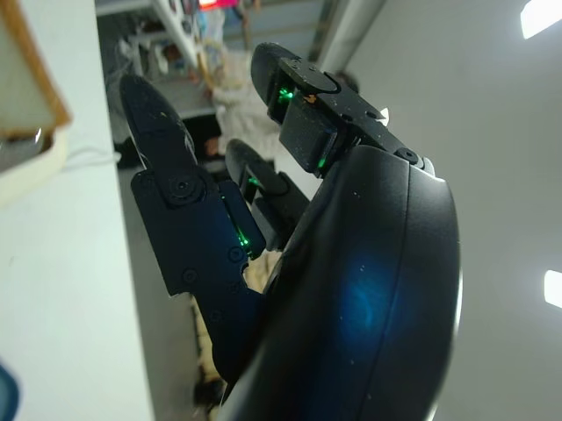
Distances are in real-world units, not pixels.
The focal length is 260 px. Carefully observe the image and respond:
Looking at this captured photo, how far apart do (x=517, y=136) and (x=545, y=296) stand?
1.26 metres

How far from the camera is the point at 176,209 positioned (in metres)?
0.08

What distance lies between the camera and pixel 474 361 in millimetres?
2695

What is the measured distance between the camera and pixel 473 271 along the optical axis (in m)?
2.59

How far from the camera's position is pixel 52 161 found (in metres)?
0.19

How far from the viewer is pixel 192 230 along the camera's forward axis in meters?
0.07

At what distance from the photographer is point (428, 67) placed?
2.80 meters

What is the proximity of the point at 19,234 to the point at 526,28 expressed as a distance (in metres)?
2.96

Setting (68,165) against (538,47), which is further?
(538,47)

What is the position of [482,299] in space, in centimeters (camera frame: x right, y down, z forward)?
(205.1, 90.9, 253.3)

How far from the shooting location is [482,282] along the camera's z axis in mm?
2508

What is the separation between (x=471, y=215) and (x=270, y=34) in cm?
377.5

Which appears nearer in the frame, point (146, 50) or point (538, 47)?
point (538, 47)

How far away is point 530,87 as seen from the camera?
6.173ft

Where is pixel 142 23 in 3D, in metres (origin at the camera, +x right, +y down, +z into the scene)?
(-1.206, -1.716, 2.449)

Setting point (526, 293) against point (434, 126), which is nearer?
point (526, 293)

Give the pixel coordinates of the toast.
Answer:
(25, 79)

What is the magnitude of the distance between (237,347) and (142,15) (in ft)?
10.58
